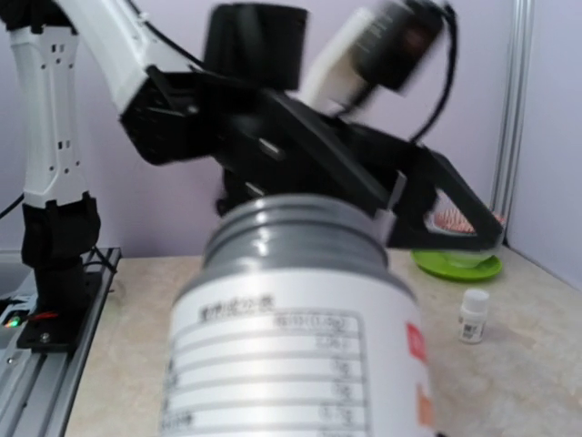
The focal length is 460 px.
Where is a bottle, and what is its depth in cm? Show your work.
Pixel: (476, 300)
Endpoints: (460, 314), (487, 318)
Apparent size = sqrt((487 - 460)^2 + (318 - 314)^2) = 27 px
True size ≈ 3.2 cm
Distance from the camera = focal length * true size / apparent size = 460 * 3.2 / 27 = 54.5 cm
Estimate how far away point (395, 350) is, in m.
0.070
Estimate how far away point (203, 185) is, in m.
0.781
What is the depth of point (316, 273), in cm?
7.2
